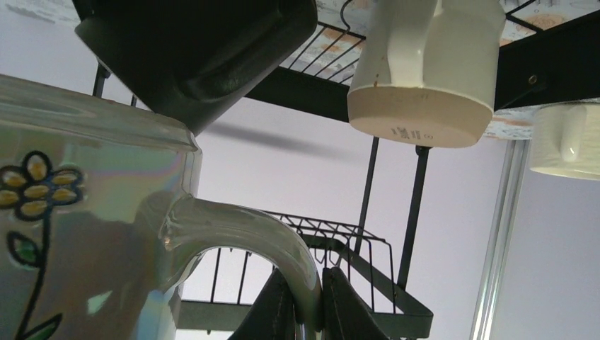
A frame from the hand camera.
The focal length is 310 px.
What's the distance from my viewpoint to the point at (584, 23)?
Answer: 178 millimetres
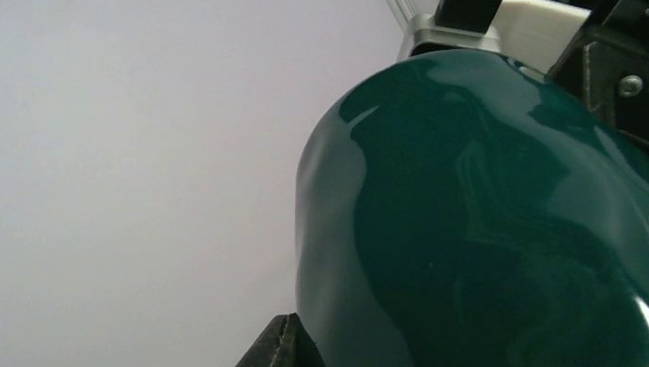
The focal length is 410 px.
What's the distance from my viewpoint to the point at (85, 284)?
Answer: 399 millimetres
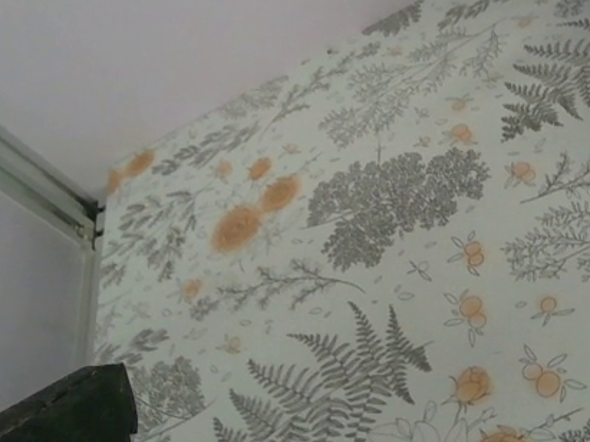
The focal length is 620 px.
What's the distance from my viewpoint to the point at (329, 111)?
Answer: 495 millimetres
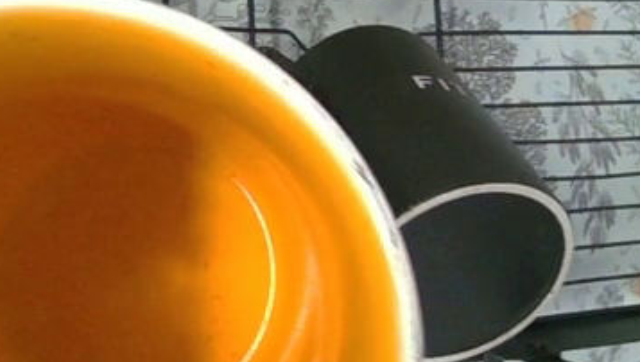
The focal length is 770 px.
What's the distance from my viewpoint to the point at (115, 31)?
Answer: 91 millimetres
